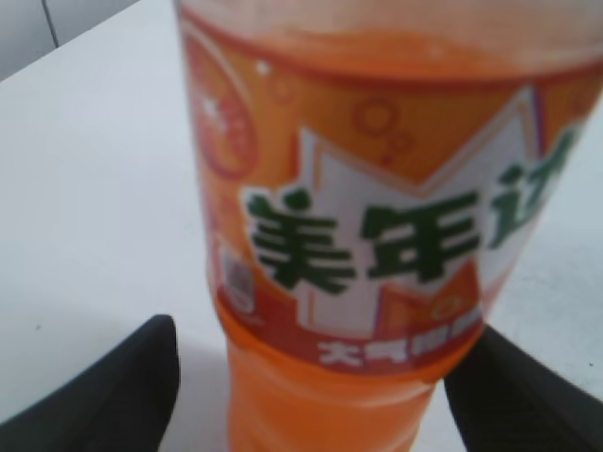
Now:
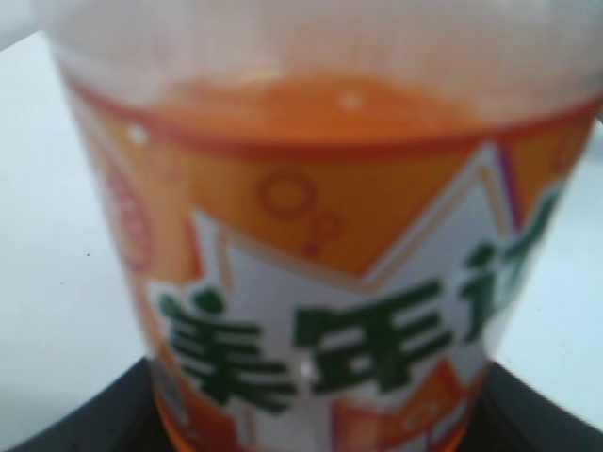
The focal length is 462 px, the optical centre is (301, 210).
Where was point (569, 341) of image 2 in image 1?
out of view
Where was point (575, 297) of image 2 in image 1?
out of view
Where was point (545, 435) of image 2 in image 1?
on the gripper
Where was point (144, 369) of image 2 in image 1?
on the gripper
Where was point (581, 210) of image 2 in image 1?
out of view
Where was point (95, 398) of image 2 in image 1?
on the gripper
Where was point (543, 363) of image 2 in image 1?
out of view
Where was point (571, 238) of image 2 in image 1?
out of view
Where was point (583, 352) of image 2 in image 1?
out of view
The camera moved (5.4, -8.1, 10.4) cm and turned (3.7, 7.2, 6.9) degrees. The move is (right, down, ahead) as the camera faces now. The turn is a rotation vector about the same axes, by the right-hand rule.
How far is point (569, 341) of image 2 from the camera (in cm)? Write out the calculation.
In image 1: out of view, so can't triangulate
Depth ≈ 20.4 cm
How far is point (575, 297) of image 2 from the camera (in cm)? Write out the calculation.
In image 1: out of view, so can't triangulate
Depth ≈ 22.2 cm
